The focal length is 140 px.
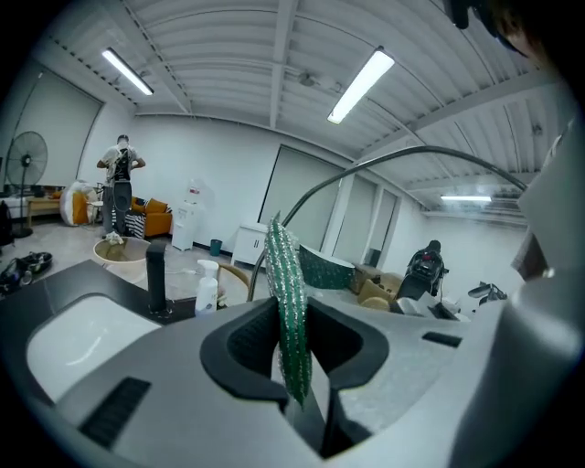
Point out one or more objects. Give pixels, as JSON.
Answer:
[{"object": "person", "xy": [120, 183]}]

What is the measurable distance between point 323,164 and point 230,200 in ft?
7.045

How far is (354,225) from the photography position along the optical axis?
3.172 meters

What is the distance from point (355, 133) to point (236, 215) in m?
2.749

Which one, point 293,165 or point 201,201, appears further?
point 293,165

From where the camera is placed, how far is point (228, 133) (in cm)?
236.0

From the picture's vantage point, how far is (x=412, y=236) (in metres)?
3.374

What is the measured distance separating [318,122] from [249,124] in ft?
4.730

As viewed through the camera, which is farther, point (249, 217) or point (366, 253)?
point (366, 253)

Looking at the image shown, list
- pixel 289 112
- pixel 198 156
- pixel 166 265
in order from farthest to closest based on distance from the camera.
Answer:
pixel 198 156 > pixel 289 112 > pixel 166 265

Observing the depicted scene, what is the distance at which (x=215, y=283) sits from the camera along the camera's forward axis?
31.7 cm

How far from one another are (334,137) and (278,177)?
4.655 ft

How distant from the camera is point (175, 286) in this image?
4.098ft

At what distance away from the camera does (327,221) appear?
3111mm

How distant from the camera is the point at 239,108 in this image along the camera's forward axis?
80.04 inches

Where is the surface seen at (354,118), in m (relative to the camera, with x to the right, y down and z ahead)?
(1.014, -1.794, 1.698)

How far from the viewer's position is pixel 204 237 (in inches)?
99.63

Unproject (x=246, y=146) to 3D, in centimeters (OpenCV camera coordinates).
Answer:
(-89.0, -173.5, 248.7)
